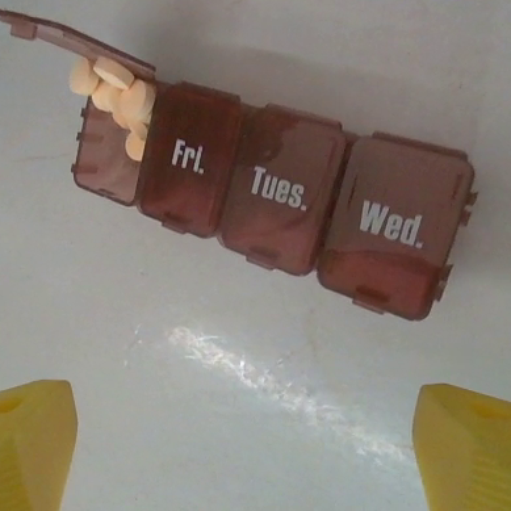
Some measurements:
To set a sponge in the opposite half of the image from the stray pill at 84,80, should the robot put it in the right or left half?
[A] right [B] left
[A] right
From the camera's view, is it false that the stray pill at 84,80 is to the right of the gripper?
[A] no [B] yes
[B] yes
